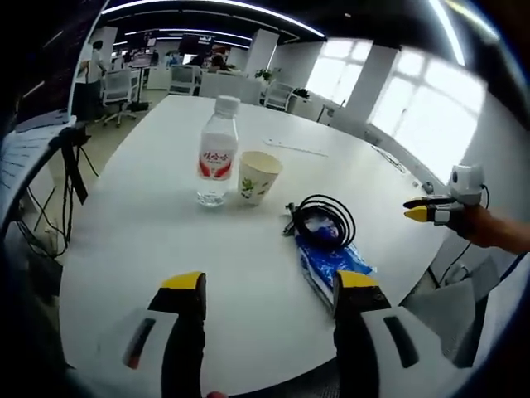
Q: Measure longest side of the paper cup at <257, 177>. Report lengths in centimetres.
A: Probably 9.1 centimetres.
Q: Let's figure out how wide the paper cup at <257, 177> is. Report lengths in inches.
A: About 2.4 inches across.
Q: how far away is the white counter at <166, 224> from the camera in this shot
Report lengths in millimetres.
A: About 227 millimetres from the camera.
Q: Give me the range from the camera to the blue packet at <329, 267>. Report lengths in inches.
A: Maybe 9.5 inches.
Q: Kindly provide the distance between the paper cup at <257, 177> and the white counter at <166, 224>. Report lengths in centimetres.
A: They're about 16.1 centimetres apart.
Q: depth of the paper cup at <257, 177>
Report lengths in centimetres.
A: About 27.5 centimetres from the camera.
